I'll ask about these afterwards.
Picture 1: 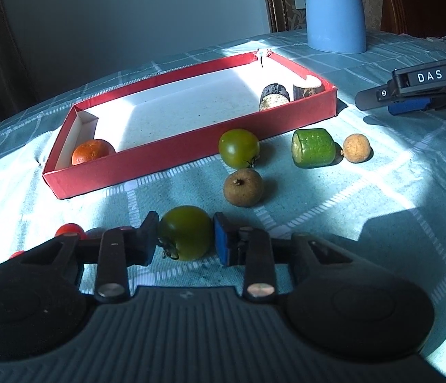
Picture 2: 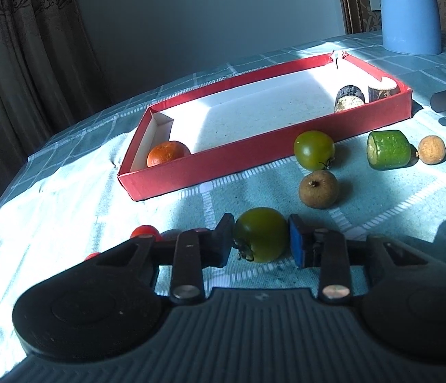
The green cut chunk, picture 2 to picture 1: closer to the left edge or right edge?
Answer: left edge
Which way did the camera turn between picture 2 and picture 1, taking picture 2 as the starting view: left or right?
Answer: right
